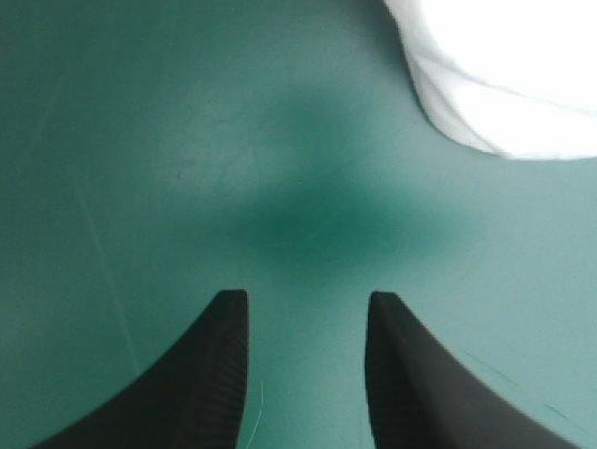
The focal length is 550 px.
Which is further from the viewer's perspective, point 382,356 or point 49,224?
point 49,224

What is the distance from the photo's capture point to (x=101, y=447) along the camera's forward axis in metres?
0.07

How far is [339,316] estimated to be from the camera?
0.19 meters

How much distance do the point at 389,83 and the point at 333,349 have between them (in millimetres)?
90

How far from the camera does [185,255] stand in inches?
7.25

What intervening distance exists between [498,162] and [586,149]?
0.03 metres

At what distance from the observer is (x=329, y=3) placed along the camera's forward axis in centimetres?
16.4

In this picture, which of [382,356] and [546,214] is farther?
[546,214]

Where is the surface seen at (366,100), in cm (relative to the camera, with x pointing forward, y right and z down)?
(17.0, 2.1, -3.9)

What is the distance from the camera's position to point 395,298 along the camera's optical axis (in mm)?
117

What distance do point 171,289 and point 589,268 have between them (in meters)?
0.13

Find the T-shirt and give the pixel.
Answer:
(526,55)

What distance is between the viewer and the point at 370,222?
7.04 inches

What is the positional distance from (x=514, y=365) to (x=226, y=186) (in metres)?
0.11

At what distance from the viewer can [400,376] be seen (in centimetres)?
9.1

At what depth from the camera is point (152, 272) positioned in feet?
0.61

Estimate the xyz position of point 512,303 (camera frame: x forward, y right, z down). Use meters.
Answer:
(0.178, 0.068, 0.025)

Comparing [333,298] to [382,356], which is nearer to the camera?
[382,356]
